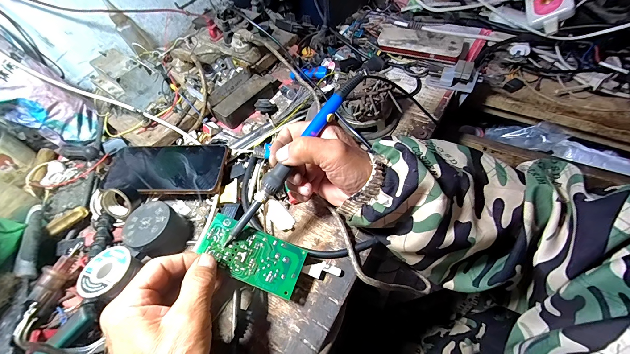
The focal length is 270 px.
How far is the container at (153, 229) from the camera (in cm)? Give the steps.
Edges: (122, 230), (193, 230)
Physical span across the view ~ 8.5 cm
Apparent span = 193 - 122 = 71 px
Distance = focal length * physical span / apparent span = 270 * 8.5 / 71 = 32.3 cm
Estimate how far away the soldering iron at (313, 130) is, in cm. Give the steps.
Edges: (366, 70), (223, 244)
Physical span across the view ~ 22.4 cm
Apparent span = sqrt((366 - 223)**2 + (244 - 70)**2) = 225 px
Distance = focal length * physical span / apparent span = 270 * 22.4 / 225 = 26.9 cm
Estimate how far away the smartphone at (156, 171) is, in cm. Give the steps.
Edges: (107, 172), (223, 169)
Physical span across the view ~ 15.8 cm
Apparent span = sqrt((223 - 107)**2 + (172 - 169)**2) = 116 px
Distance = focal length * physical span / apparent span = 270 * 15.8 / 116 = 36.8 cm
